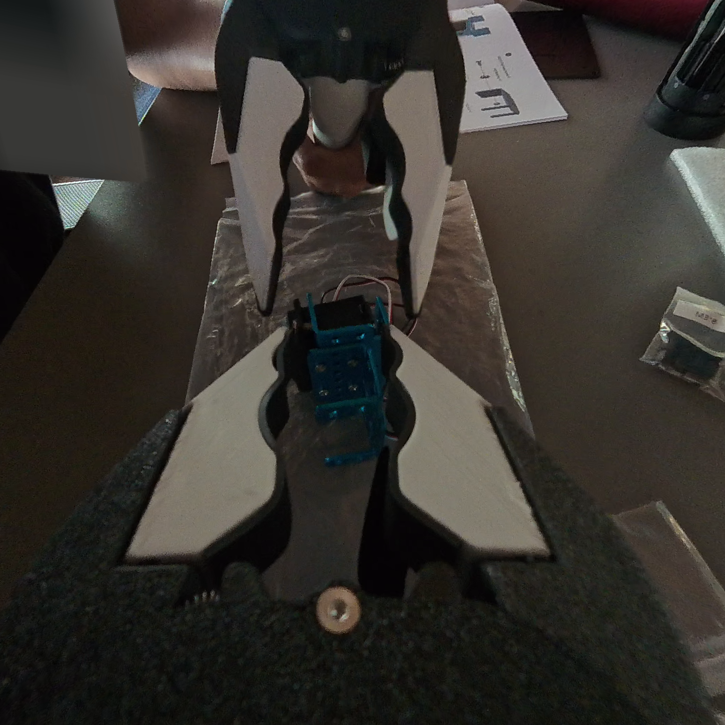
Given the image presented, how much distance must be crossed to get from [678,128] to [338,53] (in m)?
0.272

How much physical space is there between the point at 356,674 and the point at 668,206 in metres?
0.321

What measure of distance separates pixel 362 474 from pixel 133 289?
19.2 cm

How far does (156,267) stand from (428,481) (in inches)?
9.74

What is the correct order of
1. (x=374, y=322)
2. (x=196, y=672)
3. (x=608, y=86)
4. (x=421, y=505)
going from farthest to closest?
(x=608, y=86)
(x=374, y=322)
(x=421, y=505)
(x=196, y=672)

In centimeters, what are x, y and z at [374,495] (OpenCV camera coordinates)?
(0.5, 6.1, 17.1)

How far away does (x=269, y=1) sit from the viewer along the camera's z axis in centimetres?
15.1

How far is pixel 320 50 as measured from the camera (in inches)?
6.29

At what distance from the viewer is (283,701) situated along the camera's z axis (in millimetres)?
42

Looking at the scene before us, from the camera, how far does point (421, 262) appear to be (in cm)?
16.3

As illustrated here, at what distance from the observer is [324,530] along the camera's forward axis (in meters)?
0.164

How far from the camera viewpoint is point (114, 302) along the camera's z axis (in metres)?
0.235

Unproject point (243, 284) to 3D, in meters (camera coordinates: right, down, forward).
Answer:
(-0.076, -0.049, 0.237)

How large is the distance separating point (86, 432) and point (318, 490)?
0.421 feet

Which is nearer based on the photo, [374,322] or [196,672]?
[196,672]

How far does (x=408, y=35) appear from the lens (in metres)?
0.159

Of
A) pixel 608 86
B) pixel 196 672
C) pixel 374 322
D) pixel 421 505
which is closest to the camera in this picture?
pixel 196 672

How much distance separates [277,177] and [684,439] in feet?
0.705

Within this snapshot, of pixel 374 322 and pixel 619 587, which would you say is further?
pixel 374 322

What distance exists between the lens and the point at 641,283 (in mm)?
227

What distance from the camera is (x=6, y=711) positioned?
0.140ft

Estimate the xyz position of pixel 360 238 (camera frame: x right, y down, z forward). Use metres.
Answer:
(-0.002, -0.082, 0.254)
